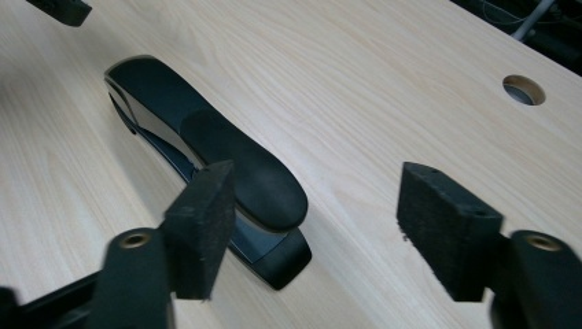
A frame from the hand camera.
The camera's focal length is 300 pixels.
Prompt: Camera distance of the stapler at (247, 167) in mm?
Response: Around 164 millimetres.

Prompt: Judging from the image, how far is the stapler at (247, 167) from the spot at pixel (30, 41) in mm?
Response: Around 343 millimetres.

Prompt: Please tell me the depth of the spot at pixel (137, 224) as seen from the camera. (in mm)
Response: Approximately 237 millimetres.

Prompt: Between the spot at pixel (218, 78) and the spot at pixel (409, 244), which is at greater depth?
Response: Farther: the spot at pixel (218, 78)

